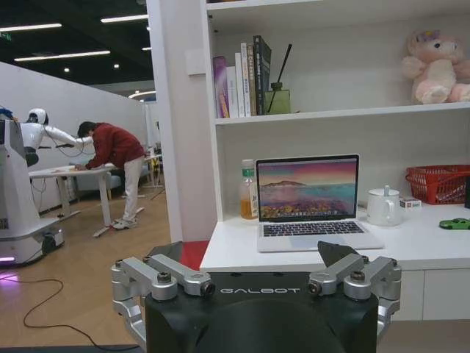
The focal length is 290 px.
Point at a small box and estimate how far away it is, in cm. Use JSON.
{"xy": [407, 202], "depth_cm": 100.0}
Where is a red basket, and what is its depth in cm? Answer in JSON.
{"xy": [436, 184], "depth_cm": 98.7}
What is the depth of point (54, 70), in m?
6.172
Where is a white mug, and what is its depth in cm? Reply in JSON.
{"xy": [384, 212], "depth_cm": 82.9}
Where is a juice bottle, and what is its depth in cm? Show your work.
Position in the image: (248, 195)
Endpoints: (247, 159), (249, 218)
Span in the image = √((249 - 247)² + (218 - 159)²) = 59 px
Physical span ≈ 20.0 cm
Distance from the camera = focal length × physical span / span in the image = 290 × 20.0 / 59 = 98.3 cm
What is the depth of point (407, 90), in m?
1.104
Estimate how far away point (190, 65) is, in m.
1.143
